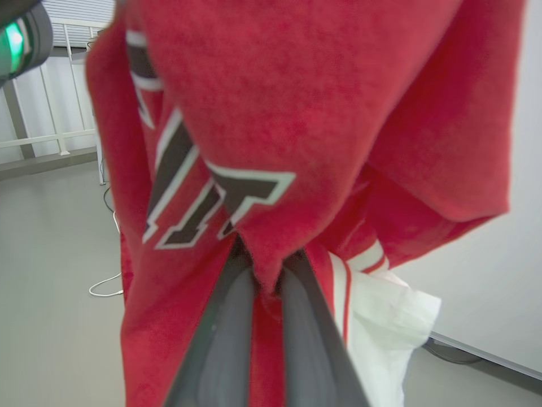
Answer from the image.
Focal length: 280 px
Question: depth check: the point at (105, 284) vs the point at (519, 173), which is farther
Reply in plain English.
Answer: The point at (105, 284) is further away.

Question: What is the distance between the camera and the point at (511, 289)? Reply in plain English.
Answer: Somewhere near 54.7 cm.

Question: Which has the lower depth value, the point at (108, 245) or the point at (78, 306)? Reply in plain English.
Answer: The point at (78, 306) is closer.

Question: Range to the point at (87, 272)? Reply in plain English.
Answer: I'd estimate 96.5 cm.

